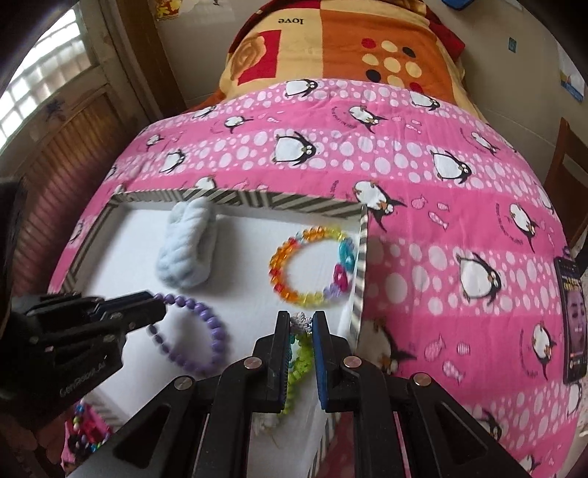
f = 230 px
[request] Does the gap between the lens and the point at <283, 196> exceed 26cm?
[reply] no
